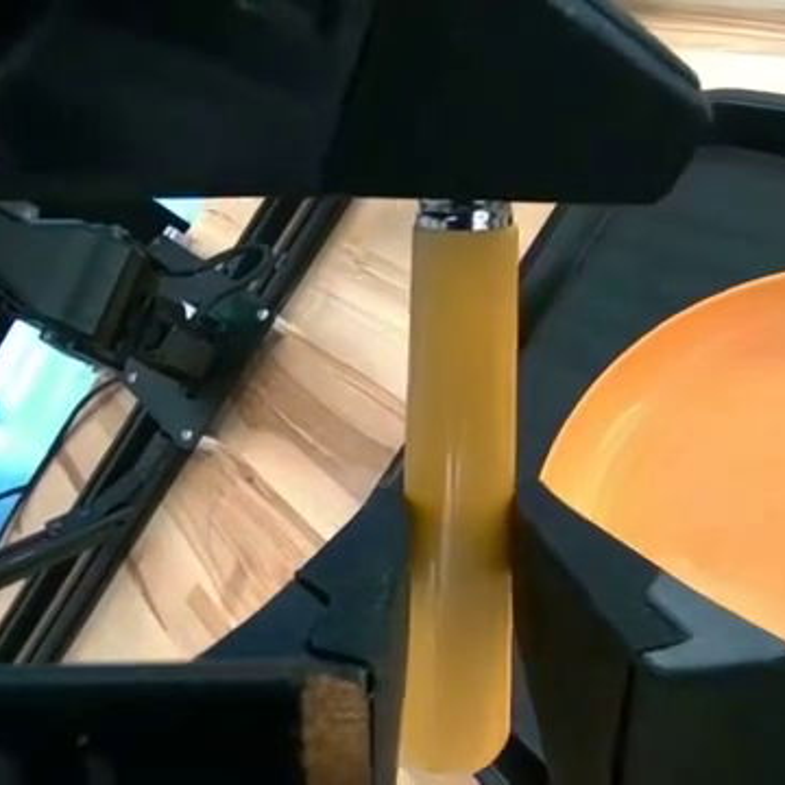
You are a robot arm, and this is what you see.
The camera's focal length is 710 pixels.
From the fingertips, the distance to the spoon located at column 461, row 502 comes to 1.3 cm.
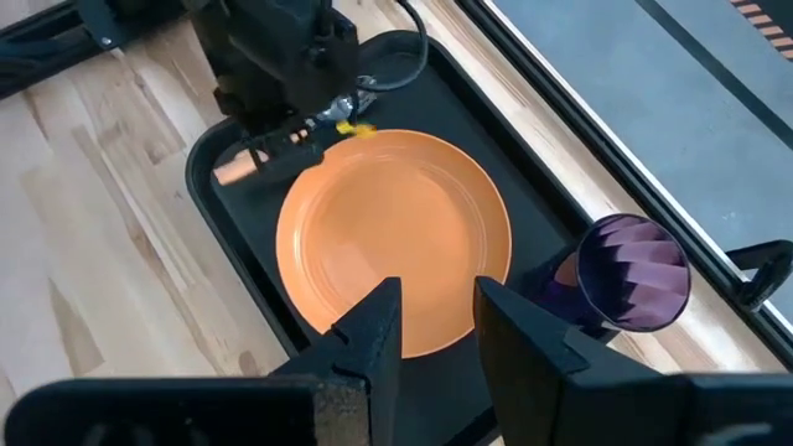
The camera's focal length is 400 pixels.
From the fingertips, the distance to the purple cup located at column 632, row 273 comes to 29.7 cm.
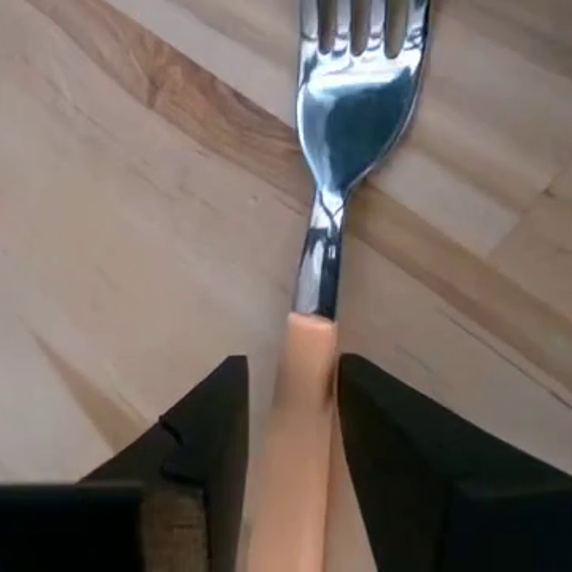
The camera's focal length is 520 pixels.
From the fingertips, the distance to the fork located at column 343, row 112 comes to 5.4 cm.
